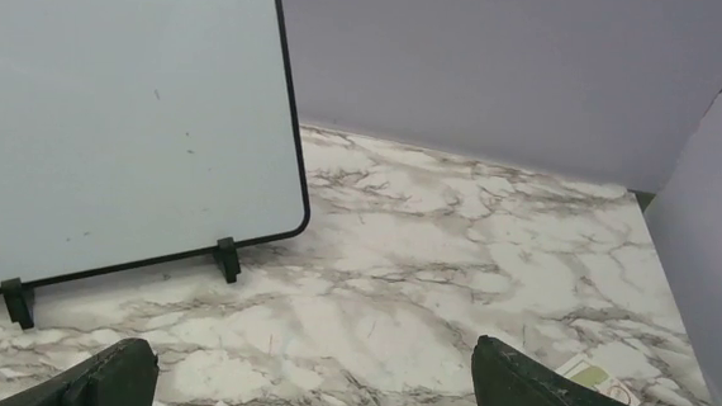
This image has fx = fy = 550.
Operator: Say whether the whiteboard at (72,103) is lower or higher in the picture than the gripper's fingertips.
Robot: higher
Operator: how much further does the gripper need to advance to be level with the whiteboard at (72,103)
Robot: approx. 0.268 meters
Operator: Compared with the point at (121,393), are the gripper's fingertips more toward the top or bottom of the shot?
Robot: top
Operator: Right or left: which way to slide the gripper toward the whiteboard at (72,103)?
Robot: left
